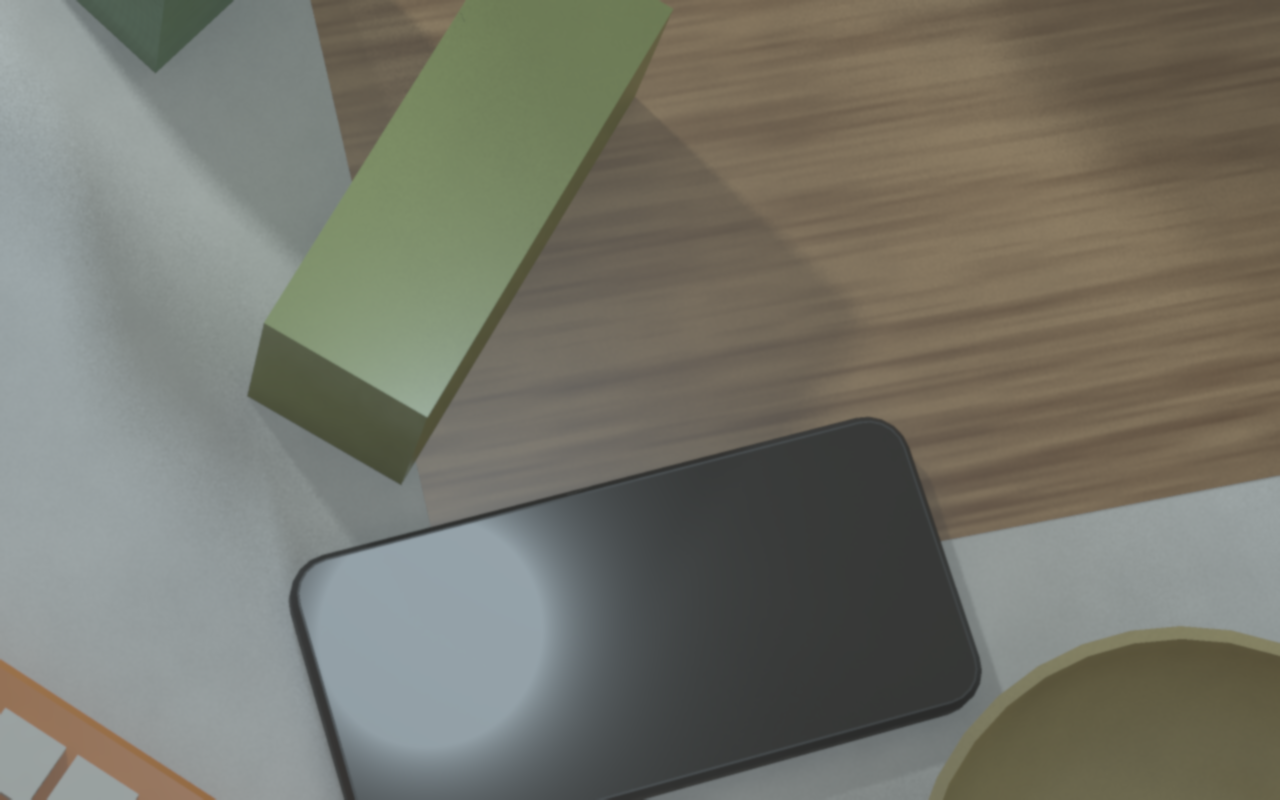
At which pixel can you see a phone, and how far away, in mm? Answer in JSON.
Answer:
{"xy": [641, 628], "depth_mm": 890}

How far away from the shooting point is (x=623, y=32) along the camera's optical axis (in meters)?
0.88

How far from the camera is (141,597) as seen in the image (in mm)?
881

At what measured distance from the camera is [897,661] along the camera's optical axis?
89.7 centimetres

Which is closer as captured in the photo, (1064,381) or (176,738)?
(176,738)

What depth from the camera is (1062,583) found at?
0.92m

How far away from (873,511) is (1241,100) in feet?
0.49

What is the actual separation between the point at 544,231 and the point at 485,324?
0.106ft

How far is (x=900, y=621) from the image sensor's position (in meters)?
0.90

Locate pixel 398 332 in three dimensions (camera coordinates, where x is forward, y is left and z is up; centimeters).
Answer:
(85.3, 5.3, 1.5)

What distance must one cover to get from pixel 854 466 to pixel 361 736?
134 millimetres

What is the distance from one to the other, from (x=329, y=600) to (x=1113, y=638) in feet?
0.58

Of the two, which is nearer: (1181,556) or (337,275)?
(337,275)

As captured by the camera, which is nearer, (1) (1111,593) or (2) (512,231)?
(2) (512,231)

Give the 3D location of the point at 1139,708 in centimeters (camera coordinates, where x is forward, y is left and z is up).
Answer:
(89.5, -11.5, -7.1)

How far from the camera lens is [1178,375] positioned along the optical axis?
3.082 ft

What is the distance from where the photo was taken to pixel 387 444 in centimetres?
87.8

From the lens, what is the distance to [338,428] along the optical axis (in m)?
0.89
